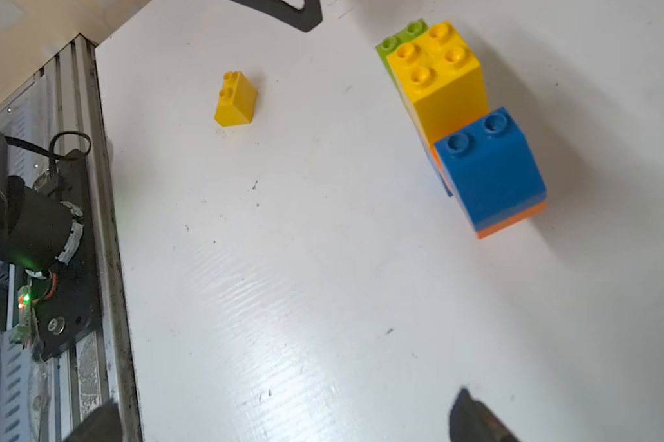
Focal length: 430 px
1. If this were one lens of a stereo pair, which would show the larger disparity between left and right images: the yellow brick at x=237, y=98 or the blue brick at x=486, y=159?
the blue brick
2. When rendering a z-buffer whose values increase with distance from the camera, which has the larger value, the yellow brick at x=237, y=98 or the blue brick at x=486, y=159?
the yellow brick
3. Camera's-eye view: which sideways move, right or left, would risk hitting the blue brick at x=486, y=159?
right
